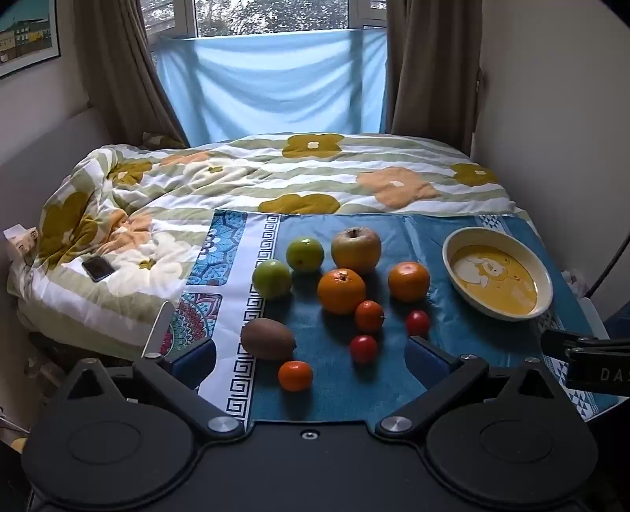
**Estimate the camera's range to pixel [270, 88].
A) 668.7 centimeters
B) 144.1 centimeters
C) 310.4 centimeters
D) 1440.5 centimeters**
B

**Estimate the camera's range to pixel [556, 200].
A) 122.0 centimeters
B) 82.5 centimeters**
B

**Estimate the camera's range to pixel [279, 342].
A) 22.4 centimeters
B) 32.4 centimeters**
B

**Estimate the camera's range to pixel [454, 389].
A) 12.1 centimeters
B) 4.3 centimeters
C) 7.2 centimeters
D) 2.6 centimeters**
C

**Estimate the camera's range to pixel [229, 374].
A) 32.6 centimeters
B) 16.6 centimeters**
A

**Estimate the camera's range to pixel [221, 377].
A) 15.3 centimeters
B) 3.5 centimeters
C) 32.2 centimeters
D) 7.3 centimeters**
C

